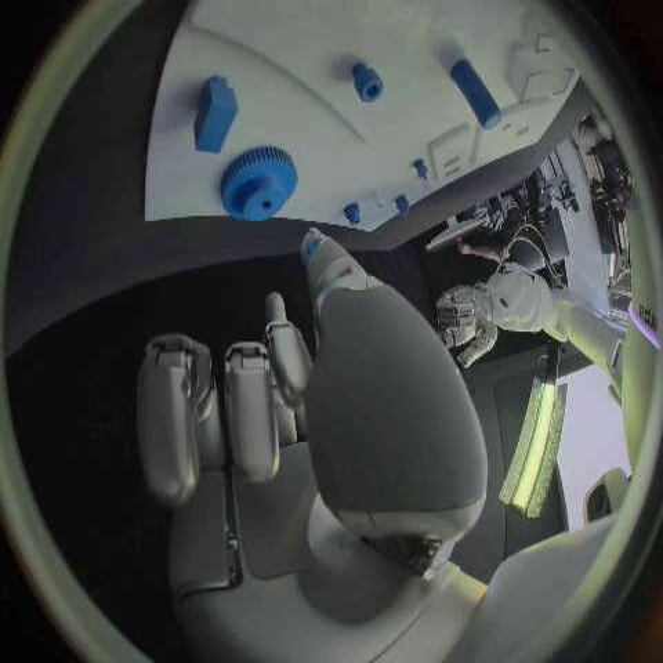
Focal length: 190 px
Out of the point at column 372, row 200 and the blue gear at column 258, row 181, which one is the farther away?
The point at column 372, row 200.

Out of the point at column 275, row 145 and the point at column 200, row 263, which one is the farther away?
The point at column 200, row 263.

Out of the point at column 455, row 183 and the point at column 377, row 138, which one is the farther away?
The point at column 455, row 183.

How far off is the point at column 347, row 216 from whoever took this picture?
24.1 centimeters.

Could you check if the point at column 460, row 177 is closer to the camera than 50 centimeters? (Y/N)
Y.

